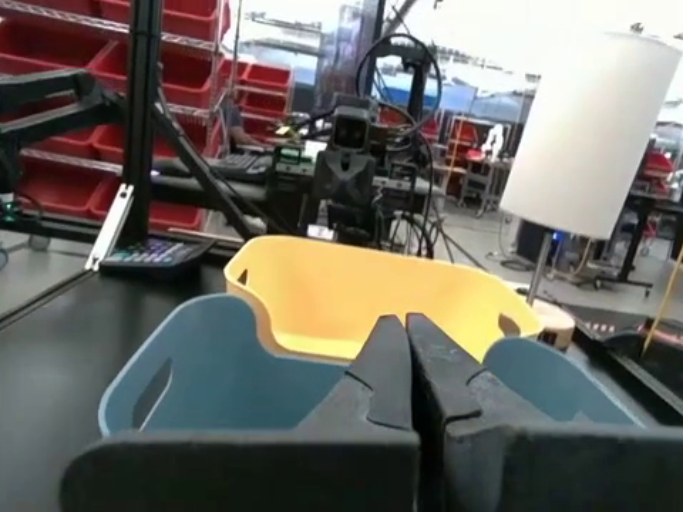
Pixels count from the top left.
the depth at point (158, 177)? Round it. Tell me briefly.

Somewhere near 110 cm.

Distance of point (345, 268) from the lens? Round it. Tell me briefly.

About 54 cm from the camera.

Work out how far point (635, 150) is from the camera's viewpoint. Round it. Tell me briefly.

The depth is 59 cm.

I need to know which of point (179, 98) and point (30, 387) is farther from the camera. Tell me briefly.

Point (179, 98) lies farther out.

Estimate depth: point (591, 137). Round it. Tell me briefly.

Close to 59 cm.

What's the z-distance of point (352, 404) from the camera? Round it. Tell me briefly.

Close to 6 cm.

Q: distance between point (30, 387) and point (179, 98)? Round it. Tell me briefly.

Estimated: 210 cm.

